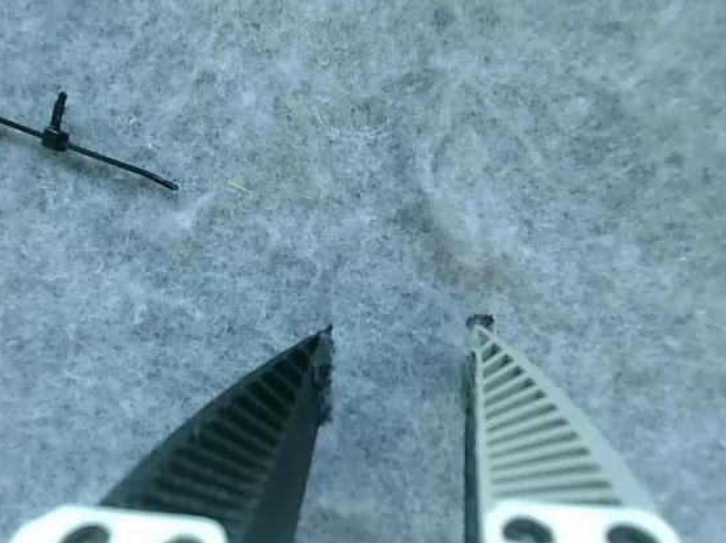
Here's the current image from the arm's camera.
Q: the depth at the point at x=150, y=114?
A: Around 16.1 cm.
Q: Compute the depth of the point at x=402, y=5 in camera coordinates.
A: I'd estimate 15.5 cm.
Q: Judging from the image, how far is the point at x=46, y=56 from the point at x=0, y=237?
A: Close to 5.3 cm.
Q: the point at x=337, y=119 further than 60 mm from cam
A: yes
